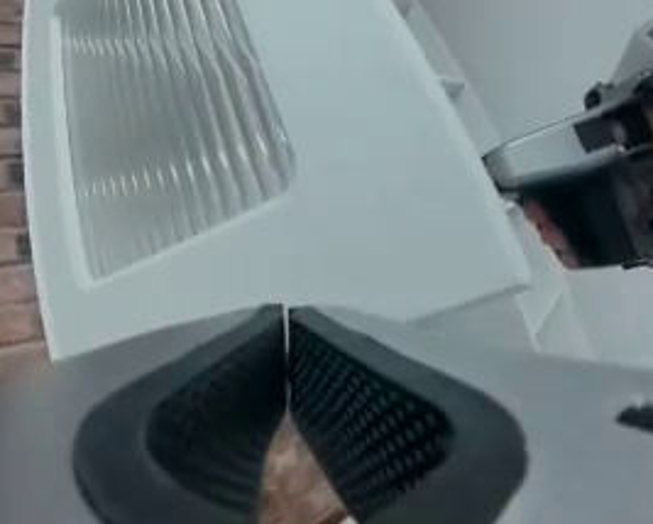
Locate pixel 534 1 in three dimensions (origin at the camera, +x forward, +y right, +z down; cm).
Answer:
(90.1, 69.4, -76.5)

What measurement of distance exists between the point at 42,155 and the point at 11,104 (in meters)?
0.442

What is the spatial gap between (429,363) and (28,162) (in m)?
0.321

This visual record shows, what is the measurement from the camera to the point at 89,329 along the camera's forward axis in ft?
0.705

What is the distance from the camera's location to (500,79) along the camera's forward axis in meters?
1.071

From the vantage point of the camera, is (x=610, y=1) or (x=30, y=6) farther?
(x=610, y=1)

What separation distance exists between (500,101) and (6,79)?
1347 millimetres

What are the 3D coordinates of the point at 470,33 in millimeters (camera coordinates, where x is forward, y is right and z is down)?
(1073, 525, -752)

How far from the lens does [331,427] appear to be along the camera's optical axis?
0.109 meters

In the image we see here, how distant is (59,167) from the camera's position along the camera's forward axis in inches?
8.72

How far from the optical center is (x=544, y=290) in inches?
35.05

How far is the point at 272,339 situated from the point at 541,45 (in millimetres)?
1274

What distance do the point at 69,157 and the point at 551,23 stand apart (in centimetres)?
129.0

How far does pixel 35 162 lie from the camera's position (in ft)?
0.773

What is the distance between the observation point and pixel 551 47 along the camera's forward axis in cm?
92.8

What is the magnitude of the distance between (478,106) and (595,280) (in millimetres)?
642

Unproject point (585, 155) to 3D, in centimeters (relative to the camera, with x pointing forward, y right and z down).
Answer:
(19.1, 15.3, -5.2)

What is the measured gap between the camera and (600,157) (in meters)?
0.188

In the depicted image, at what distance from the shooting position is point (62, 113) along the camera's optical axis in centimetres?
22.2
